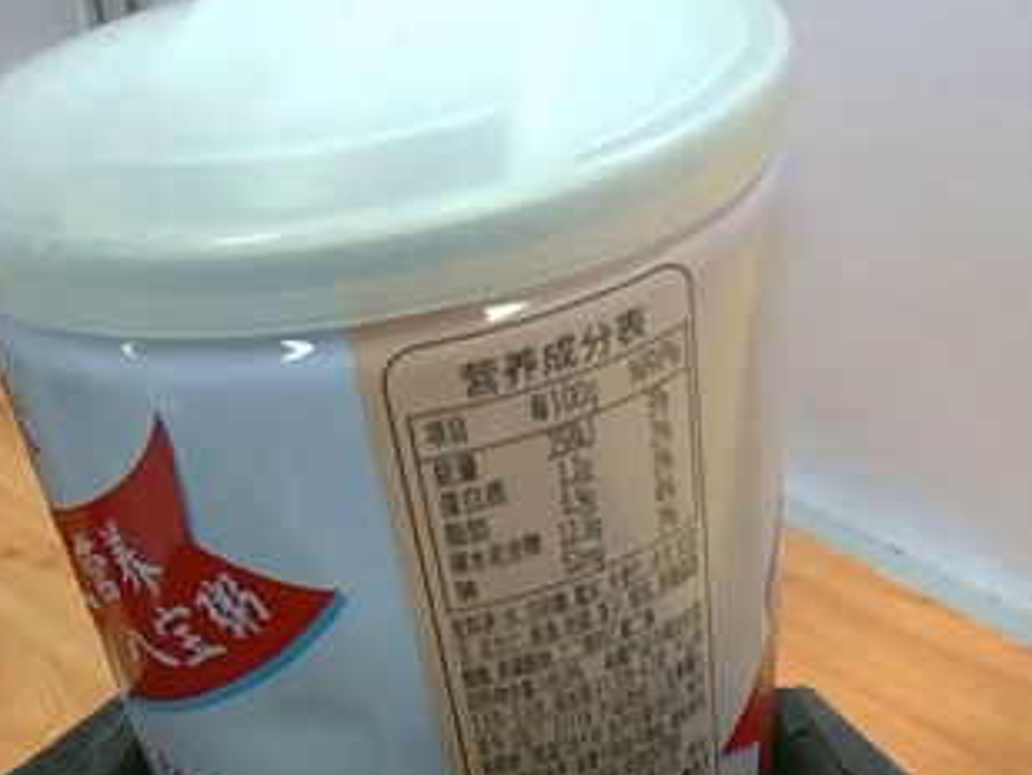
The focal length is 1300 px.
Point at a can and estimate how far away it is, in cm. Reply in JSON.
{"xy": [449, 522], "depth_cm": 8.7}
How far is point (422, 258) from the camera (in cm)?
7.5
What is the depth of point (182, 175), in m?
0.082
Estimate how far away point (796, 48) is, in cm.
57.4
